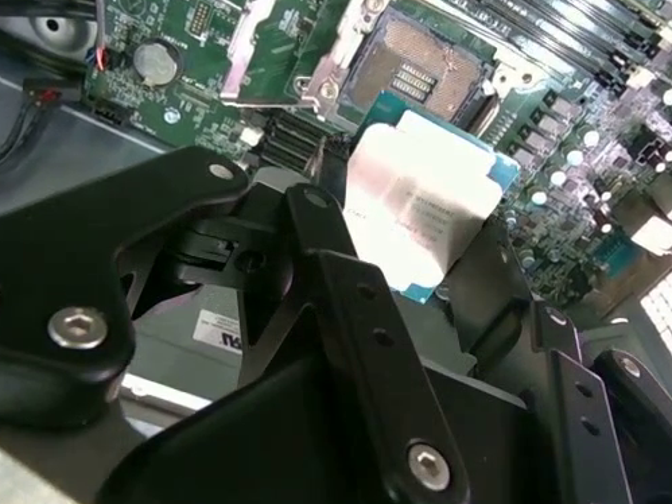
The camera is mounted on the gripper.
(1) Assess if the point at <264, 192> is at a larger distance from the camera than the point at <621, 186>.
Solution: No
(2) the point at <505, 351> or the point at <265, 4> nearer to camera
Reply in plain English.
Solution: The point at <505, 351> is the nearer one.
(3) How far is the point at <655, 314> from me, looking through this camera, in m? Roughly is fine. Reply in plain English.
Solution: About 0.27 metres.
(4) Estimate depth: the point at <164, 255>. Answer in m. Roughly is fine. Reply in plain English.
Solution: Roughly 0.10 metres.
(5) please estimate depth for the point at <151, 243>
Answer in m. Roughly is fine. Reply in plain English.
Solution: The depth is 0.09 metres.
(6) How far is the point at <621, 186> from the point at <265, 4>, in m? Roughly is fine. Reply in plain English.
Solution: Just about 0.21 metres.
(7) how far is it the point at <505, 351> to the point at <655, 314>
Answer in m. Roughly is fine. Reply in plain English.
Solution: Roughly 0.20 metres.
